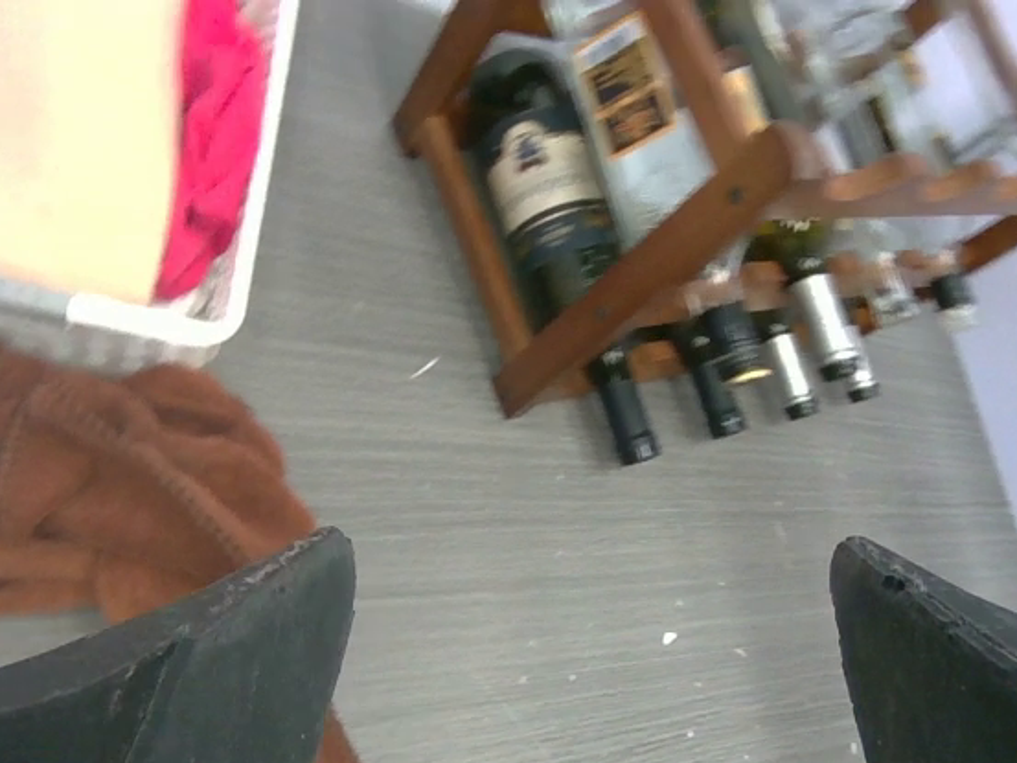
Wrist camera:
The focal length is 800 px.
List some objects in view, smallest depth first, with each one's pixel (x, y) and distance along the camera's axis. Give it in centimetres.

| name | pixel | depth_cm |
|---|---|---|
| red cloth | [225, 65] | 40.3 |
| wine bottle | [650, 155] | 44.2 |
| wine bottle | [534, 160] | 51.9 |
| wine bottle | [889, 298] | 57.8 |
| wine bottle | [782, 353] | 65.8 |
| wine bottle | [861, 387] | 71.3 |

